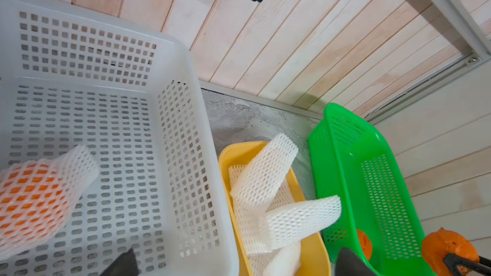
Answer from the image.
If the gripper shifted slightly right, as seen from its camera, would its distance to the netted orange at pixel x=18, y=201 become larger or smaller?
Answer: larger
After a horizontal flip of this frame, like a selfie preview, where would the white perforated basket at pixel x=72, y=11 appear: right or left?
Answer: right
